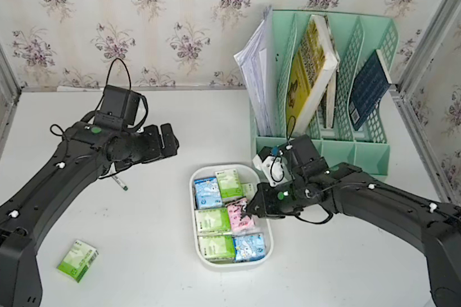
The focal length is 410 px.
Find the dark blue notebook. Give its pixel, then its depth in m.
(374, 81), 1.054 m
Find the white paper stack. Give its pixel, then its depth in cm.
(256, 58), 89.3 cm
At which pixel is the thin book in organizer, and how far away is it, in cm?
(331, 91), 102.8 cm
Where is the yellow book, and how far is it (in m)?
(320, 57), 0.930 m
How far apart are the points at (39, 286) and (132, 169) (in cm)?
37.4
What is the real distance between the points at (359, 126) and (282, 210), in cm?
45.1
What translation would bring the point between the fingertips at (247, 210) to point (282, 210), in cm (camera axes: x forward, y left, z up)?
-9.8, -5.7, 1.9
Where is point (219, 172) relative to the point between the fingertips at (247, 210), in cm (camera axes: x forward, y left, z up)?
7.1, 5.6, 7.3
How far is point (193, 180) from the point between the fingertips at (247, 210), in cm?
14.3
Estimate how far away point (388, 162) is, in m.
0.991
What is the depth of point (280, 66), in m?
1.152
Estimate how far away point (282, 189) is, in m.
0.793
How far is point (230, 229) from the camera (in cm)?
89.2
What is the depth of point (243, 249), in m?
0.882
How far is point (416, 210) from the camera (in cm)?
52.5
